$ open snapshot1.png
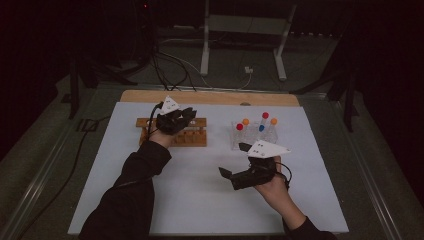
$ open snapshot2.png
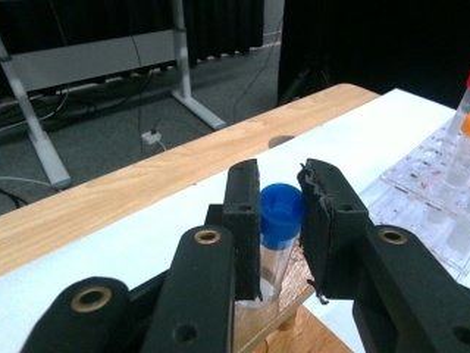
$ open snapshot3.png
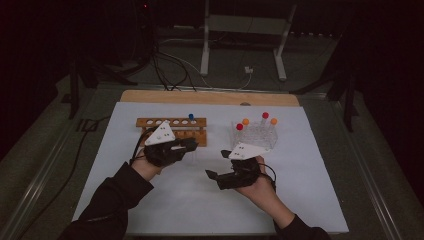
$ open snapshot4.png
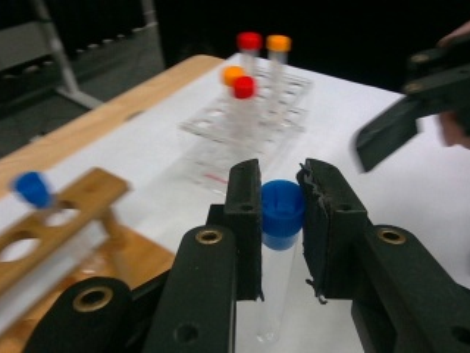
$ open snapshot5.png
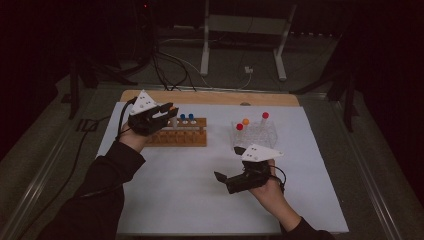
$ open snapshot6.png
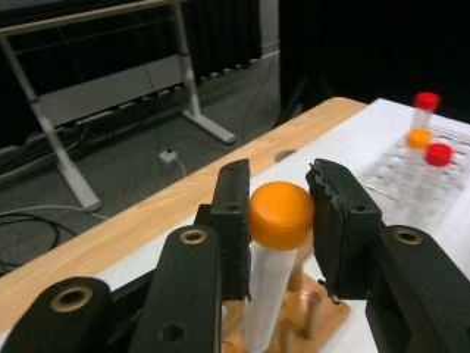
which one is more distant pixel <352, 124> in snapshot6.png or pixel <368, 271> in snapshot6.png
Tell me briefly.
That's pixel <352, 124> in snapshot6.png.

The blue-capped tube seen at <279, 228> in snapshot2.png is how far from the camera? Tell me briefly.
That's 88 mm.

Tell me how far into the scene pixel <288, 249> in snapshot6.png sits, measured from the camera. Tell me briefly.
Looks like 89 mm.

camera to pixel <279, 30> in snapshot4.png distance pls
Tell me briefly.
Estimated at 1153 mm.

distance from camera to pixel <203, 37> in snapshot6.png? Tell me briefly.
2220 mm from the camera.

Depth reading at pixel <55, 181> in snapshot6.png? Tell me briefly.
1586 mm, roughly.

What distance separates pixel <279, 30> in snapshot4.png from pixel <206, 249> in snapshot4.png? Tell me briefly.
Straight line: 1229 mm.

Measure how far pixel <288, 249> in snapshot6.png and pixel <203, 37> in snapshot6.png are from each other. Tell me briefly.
I'd say 2358 mm.

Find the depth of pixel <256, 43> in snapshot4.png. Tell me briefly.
Around 338 mm.

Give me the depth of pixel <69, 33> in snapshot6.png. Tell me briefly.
Approximately 1670 mm.

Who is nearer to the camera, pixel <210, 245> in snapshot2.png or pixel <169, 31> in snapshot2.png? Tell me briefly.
It's pixel <210, 245> in snapshot2.png.

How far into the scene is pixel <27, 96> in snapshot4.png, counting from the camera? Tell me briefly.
Approximately 1758 mm.

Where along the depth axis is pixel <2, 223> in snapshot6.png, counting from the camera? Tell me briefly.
1383 mm from the camera.

